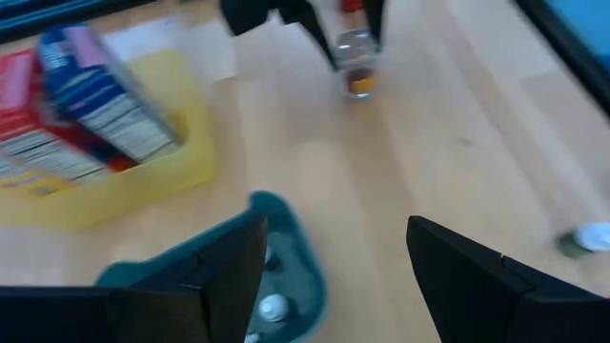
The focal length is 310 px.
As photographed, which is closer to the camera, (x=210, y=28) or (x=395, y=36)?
(x=395, y=36)

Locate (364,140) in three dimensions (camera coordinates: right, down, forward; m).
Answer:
(0.055, -0.033, 0.299)

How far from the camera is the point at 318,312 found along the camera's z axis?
0.21 metres

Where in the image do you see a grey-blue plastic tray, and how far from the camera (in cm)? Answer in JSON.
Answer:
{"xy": [287, 249], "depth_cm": 26.0}

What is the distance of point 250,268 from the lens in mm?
85

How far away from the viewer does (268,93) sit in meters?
0.34

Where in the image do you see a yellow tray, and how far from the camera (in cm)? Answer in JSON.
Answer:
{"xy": [144, 181], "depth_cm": 26.4}

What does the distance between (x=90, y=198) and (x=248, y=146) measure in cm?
14.6

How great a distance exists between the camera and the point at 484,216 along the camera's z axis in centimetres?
25.2

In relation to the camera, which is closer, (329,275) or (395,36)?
(329,275)

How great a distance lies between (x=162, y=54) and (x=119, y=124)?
0.10 m

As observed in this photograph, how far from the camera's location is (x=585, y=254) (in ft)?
0.75

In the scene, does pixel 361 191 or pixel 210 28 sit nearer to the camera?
pixel 361 191

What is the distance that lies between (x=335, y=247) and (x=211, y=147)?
165mm

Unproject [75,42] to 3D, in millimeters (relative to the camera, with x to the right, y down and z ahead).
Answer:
(-169, -96, 222)

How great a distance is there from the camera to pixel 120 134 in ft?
0.82

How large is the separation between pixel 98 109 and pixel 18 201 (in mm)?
122

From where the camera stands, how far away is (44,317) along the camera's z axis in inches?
1.41

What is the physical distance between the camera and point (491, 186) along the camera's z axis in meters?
0.26
